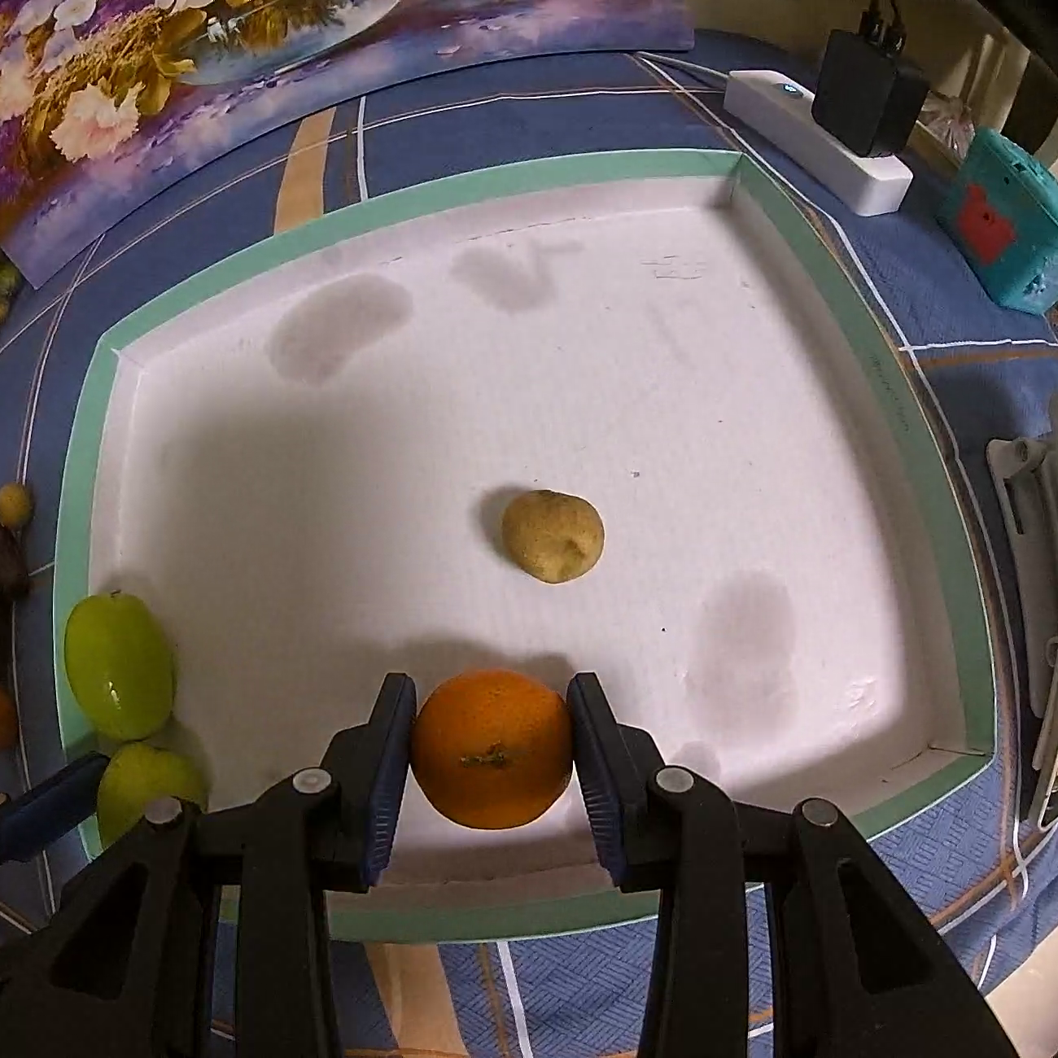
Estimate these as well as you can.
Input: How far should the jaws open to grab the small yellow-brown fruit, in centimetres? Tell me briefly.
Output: I'd estimate 2.7cm.
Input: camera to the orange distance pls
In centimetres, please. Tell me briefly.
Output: It's roughly 10.0cm from the lens.
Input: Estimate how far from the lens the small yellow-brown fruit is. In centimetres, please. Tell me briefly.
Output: The camera is 11.8cm from the small yellow-brown fruit.
